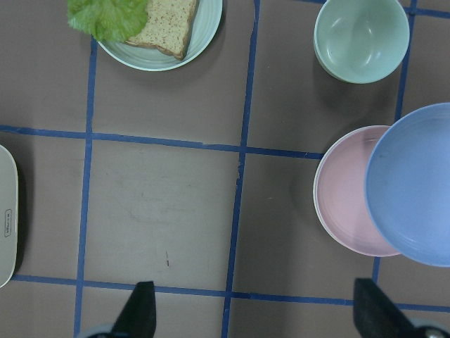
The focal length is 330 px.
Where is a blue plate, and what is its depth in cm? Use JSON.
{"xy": [408, 165], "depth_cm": 44.8}
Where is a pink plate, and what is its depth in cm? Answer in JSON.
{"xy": [339, 202], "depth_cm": 51.9}
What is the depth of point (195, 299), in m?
0.535
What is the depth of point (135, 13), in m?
0.463
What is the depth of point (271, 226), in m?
0.529
